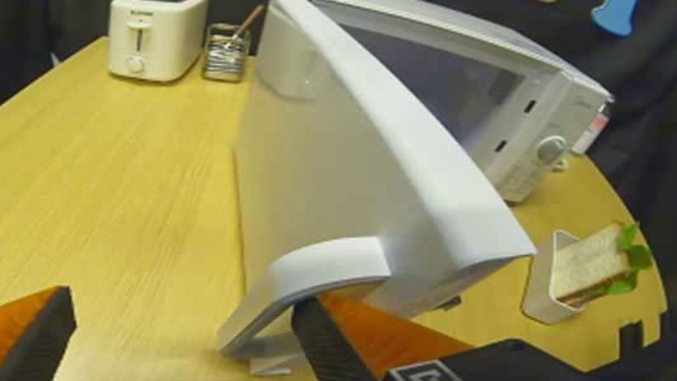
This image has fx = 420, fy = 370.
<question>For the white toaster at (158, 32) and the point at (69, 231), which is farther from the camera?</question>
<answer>white toaster at (158, 32)</answer>
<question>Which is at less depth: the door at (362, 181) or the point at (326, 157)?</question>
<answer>door at (362, 181)</answer>
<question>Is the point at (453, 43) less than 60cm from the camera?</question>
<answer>Yes.</answer>
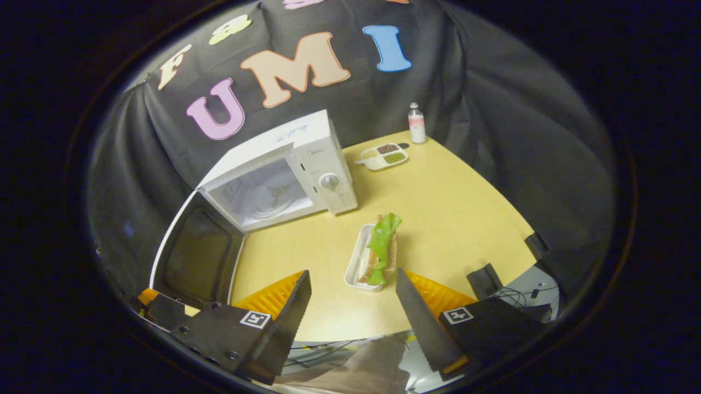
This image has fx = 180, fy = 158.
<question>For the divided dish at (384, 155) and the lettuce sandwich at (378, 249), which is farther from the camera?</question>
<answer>divided dish</answer>
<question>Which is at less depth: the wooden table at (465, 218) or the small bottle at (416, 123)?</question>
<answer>wooden table</answer>
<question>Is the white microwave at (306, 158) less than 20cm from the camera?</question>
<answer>No.</answer>
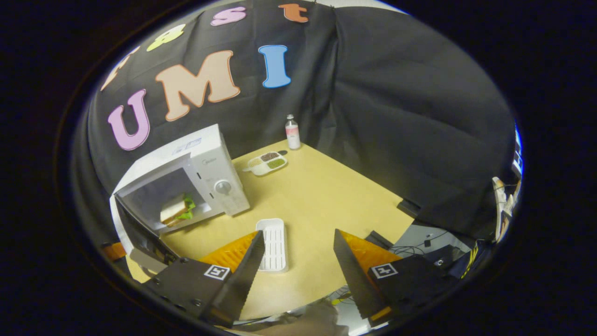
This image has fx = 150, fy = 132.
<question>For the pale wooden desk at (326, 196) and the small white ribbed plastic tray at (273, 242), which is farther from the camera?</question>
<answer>pale wooden desk</answer>
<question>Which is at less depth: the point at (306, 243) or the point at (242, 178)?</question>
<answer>point at (306, 243)</answer>
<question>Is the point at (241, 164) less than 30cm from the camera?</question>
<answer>No.</answer>
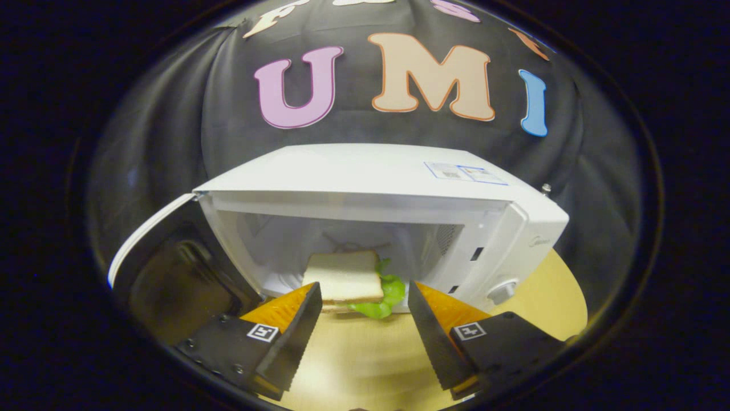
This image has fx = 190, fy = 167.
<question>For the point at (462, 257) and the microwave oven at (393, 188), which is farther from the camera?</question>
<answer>point at (462, 257)</answer>
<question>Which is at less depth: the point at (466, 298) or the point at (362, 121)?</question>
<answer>point at (466, 298)</answer>
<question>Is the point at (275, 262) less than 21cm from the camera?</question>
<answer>No.</answer>
